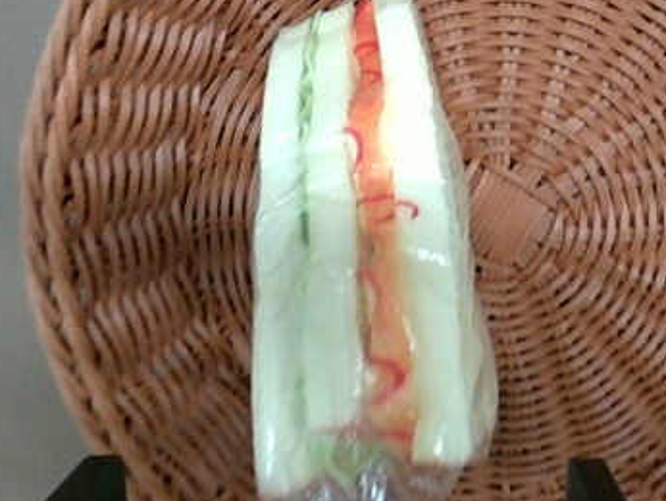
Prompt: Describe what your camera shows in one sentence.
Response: A sandwich in clear plastic wrap, with green and orange-red fillings between white bread, lies in a round brown woven basket, with dark gripper tips at the bottom corners.

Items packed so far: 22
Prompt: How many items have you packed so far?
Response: 22 items

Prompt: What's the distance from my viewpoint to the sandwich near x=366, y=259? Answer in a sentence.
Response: The range from the camera to the sandwich near x=366, y=259 is 17.1 cm.

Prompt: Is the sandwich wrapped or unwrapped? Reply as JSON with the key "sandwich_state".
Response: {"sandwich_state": "wrapped"}

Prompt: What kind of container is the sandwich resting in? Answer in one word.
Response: Basket

